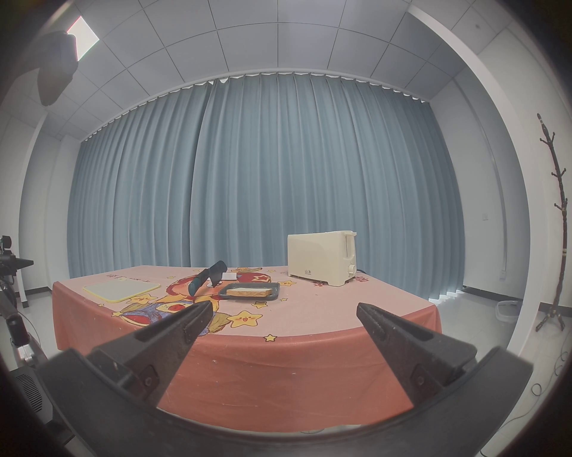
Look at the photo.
Input: How far from the camera would you say the point at [218, 156] is?
1. 2358 mm 2. 8023 mm 3. 4350 mm 4. 1279 mm
Output: 4
Input: Which is farther out, the point at [236, 305] or the point at [239, 366]?
1. the point at [236, 305] 2. the point at [239, 366]
Output: 1
Input: Can you tell me whether the point at [203, 354] or the point at [301, 314] is closer to the camera?
1. the point at [301, 314] 2. the point at [203, 354]
Output: 2
Input: Find the distance between the point at [202, 358] and the camera.
1. 93 mm 2. 330 mm 3. 176 mm 4. 50 mm
Output: 3
